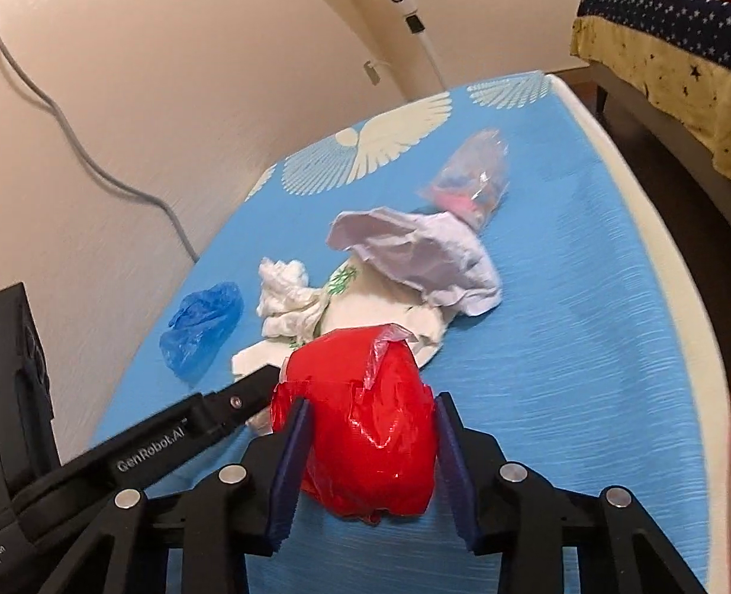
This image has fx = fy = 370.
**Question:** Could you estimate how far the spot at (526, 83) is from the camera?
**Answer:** 0.33 metres.

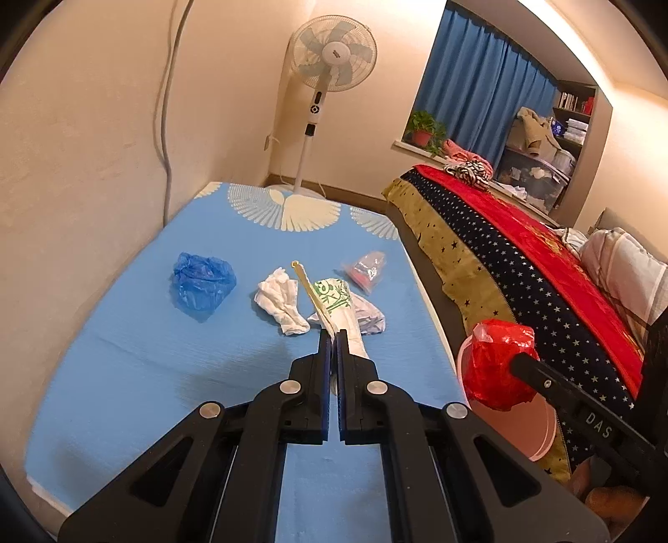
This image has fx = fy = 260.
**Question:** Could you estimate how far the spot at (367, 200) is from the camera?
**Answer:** 1.69 metres.

